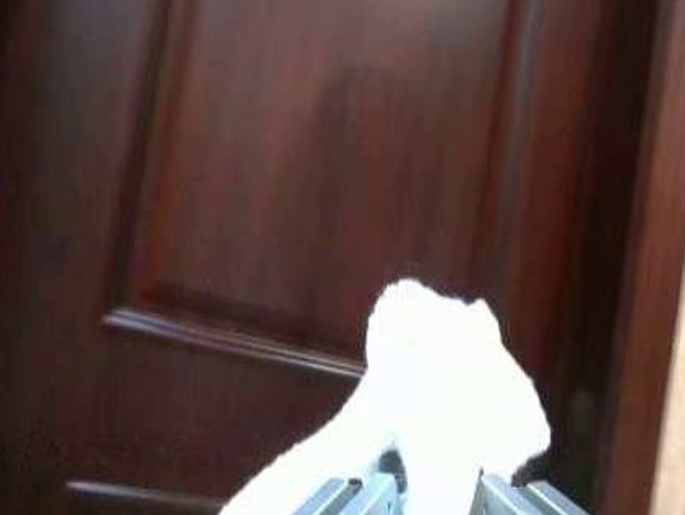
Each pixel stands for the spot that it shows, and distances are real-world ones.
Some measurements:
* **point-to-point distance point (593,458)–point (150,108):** 59.6 centimeters
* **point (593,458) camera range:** 61.2 centimeters
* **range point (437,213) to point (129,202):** 35.4 centimeters
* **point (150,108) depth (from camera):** 60.0 centimeters
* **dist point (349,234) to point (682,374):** 44.7 centimeters
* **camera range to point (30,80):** 57.2 centimeters
